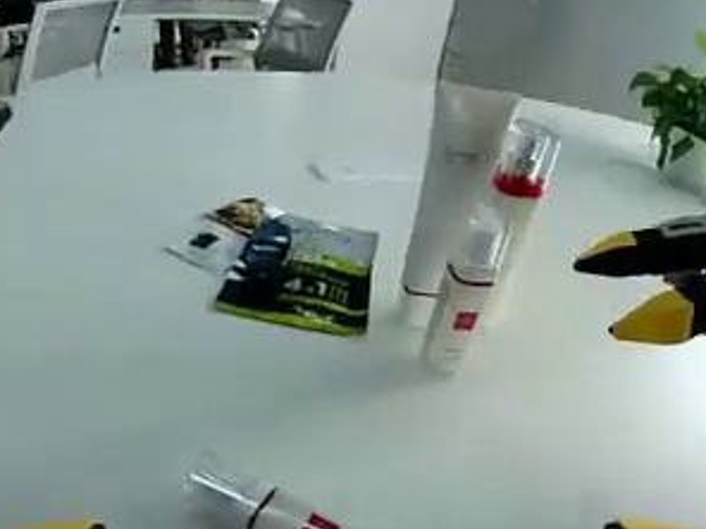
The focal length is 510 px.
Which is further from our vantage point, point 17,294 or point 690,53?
point 690,53

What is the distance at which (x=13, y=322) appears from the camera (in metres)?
0.317

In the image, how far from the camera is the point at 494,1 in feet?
10.696

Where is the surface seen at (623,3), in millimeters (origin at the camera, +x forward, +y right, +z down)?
(2358, 1566, -1567)

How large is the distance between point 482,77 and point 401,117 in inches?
117.82

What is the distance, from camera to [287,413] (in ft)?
0.980

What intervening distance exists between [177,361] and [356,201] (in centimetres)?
30.3

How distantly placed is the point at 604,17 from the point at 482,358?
9.847 feet

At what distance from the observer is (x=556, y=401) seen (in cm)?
34.0

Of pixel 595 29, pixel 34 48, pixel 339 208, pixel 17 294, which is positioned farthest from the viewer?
pixel 595 29

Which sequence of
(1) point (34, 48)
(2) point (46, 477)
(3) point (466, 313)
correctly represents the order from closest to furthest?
(2) point (46, 477), (3) point (466, 313), (1) point (34, 48)

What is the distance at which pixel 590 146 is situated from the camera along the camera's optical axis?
102.9cm

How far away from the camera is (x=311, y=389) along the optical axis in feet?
1.046

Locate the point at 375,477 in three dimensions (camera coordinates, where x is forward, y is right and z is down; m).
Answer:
(0.268, 0.013, 0.121)

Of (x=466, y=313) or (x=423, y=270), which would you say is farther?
(x=423, y=270)

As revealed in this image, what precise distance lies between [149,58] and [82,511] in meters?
2.364

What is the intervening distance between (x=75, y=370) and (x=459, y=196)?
0.926ft

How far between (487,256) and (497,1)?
366.8 centimetres

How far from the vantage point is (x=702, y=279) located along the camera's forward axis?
24.5 centimetres

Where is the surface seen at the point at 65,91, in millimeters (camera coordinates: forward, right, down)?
(824, -556, -346)

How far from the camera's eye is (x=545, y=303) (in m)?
0.448

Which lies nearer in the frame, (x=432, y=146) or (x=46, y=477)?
(x=46, y=477)

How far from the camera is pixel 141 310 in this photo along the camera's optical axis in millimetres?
355
